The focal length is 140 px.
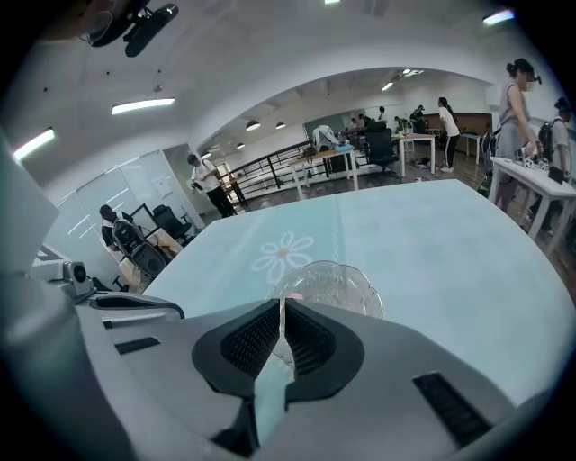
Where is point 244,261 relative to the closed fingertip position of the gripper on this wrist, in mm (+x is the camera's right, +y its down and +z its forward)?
(-103, 30, 232)

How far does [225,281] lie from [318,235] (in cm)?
24.9

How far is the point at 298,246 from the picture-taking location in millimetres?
319

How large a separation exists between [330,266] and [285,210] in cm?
32.5

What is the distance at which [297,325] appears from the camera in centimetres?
8.7

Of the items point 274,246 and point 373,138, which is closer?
point 274,246

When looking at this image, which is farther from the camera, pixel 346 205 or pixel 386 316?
pixel 346 205

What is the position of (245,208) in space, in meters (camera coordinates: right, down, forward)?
(-0.996, -0.507, 3.150)

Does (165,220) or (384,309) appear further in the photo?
(165,220)

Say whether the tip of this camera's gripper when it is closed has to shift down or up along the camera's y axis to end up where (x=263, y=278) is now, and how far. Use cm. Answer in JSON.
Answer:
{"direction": "down", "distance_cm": 4.9}

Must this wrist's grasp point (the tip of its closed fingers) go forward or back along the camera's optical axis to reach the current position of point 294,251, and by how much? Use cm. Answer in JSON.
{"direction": "forward", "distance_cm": 20.1}

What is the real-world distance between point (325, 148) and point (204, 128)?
3.138 metres

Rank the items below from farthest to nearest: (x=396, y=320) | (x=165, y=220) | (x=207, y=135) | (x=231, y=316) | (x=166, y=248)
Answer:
(x=207, y=135) → (x=165, y=220) → (x=166, y=248) → (x=396, y=320) → (x=231, y=316)

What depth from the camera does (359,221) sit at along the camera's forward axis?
0.309 m

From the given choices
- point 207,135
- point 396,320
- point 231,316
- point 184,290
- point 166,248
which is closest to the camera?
point 231,316

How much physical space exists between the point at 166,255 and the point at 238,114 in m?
3.178

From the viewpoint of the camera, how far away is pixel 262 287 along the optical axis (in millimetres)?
252

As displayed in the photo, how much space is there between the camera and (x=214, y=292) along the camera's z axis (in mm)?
279

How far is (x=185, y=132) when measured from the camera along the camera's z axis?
8.795 feet

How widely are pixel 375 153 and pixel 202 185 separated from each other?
3341mm

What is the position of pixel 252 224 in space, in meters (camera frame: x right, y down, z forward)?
(-0.130, -0.019, 0.502)

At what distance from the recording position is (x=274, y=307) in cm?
9.6

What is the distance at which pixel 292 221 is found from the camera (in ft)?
1.369

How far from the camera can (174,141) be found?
2.444m

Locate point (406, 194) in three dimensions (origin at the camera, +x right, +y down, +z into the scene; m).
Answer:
(0.358, -0.107, 0.325)

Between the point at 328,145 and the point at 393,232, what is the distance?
203.2 cm

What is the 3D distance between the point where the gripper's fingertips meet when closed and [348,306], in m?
0.122
